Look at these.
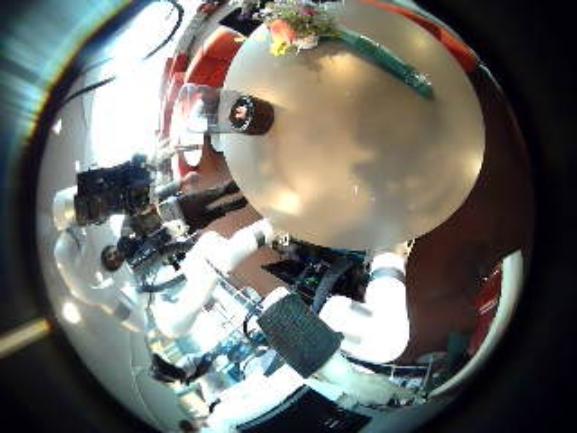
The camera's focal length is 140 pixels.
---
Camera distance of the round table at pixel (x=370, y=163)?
~26 cm.
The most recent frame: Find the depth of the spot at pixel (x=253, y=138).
~43 cm.
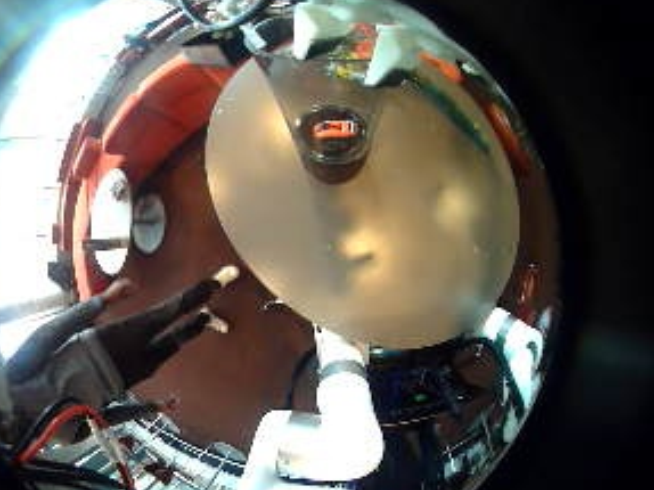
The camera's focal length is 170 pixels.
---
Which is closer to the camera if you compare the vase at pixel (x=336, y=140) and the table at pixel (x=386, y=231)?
The vase.
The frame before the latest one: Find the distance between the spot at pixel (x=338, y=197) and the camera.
~33 cm.
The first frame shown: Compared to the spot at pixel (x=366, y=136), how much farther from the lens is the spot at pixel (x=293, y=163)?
~14 cm.
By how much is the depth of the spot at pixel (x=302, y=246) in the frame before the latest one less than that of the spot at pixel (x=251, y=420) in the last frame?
51 cm.
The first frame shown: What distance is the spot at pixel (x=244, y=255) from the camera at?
~44 cm.
